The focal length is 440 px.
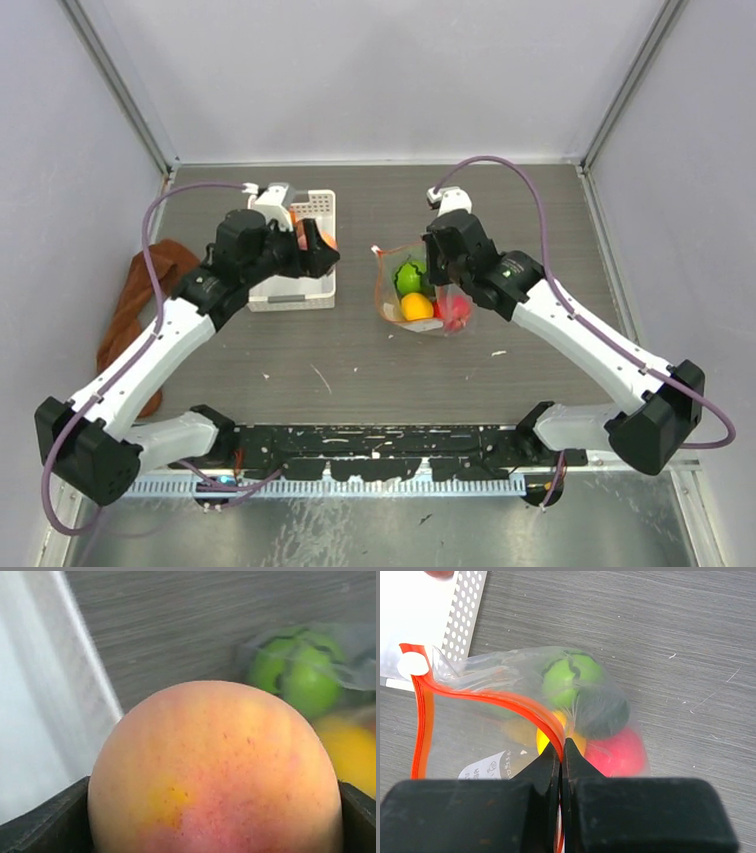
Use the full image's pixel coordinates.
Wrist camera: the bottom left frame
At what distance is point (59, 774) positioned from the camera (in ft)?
1.15

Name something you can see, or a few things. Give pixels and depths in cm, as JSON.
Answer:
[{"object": "peach", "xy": [214, 782], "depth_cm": 10.6}]

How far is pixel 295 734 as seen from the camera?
0.378 feet

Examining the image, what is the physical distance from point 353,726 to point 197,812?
28.8 cm

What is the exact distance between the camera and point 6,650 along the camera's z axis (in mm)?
362

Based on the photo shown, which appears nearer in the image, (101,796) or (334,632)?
(101,796)

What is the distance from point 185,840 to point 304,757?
3.7 cm

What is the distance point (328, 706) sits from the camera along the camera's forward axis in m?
0.37

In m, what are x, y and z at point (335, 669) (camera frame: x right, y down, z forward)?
(0.121, -0.035, 0.358)

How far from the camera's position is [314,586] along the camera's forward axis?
47.7 centimetres

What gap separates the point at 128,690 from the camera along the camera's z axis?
0.39 metres

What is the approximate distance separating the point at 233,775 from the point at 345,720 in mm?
285

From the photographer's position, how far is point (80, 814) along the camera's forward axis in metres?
0.12

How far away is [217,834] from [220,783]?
12mm

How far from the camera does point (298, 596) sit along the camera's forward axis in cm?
46.6

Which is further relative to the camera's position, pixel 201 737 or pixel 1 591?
pixel 1 591

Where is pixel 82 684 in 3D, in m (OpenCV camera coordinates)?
(-0.077, -0.020, 0.336)

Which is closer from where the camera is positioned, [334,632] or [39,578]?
[39,578]
